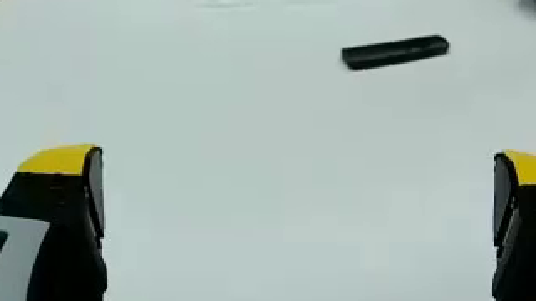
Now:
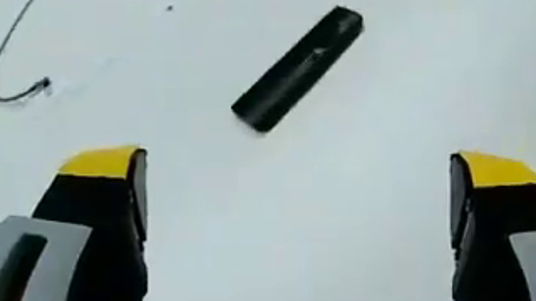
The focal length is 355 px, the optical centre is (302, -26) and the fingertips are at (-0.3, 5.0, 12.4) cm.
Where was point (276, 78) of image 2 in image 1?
[377, 49]
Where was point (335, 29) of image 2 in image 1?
[429, 44]
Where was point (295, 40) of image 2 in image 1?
[401, 41]
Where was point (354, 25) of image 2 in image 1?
[441, 48]
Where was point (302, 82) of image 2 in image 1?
[393, 58]
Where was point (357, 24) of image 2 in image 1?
[444, 48]
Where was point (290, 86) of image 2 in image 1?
[384, 56]
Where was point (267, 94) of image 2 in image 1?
[367, 53]
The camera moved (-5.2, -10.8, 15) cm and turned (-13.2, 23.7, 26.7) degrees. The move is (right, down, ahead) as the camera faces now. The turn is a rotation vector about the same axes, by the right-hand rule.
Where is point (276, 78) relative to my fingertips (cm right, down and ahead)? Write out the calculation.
Same point in image 1: (377, 49)
Lens distortion: small
With the camera's turn undone = (377, 49) rotated by (13.2, -23.7, -26.7) degrees = (239, -39)
Shift in y = -39 - 78 = -117 px
Pixels from centre = -39 - (-26) = -13 px
Depth = (focal length · move down - pixels from centre · move ahead) / shift = (355 · (-10.8) - (-13) · 15) / (-117) = (-3834 - (-195)) / (-117) = -3639 / (-117) = 31.1 cm
Right of the camera ≈ -2.4 cm
Down from the camera ≈ 9.4 cm
Offset = (right, down, depth) - fingertips = (-2.4, 9.4, 31.1) - (-0.3, 5.0, 12.4) = (-2.1, 4.4, 18.7) cm
Between the fingers? no
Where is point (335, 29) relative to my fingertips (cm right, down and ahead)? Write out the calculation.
Same point in image 1: (429, 44)
Lens distortion: small
With the camera's turn undone = (429, 44) rotated by (13.2, -23.7, -26.7) degrees = (279, -66)
Shift in y = -66 - 29 = -95 px
Pixels from centre = -66 - (-26) = -40 px
Depth = (focal length · move down - pixels from centre · move ahead) / shift = (355 · (-10.8) - (-40) · 15) / (-95) = (-3834 - (-600)) / (-95) = -3234 / (-95) = 34.0 cm
Right of the camera = (x - centre x) · depth / focal length = (335 - 302) · 34.0 / 355 = 3.2 cm
Down from the camera = (y - centre y) · depth / focal length = (29 - (-26)) · 34.0 / 355 = 5.3 cm
Offset = (right, down, depth) - fingertips = (3.2, 5.3, 34.0) - (-0.3, 5.0, 12.4) = (3.5, 0.3, 21.6) cm
Between the fingers? no
